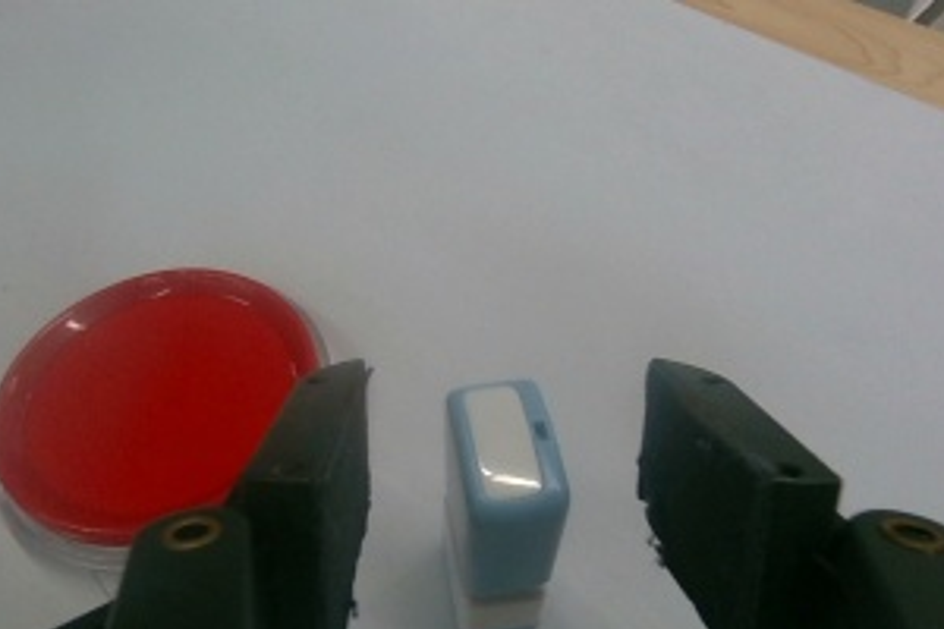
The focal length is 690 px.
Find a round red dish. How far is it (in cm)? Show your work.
Position in the image: (149, 385)
Endpoints: (50, 527), (227, 275)
Apparent size = sqrt((227 - 50)**2 + (527 - 275)**2) = 308 px
Real size ~ 7.3 cm
Depth = focal length * real size / apparent size = 690 * 7.3 / 308 = 16.4 cm
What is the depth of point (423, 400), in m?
0.174
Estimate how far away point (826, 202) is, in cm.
21.5
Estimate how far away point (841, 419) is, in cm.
16.9
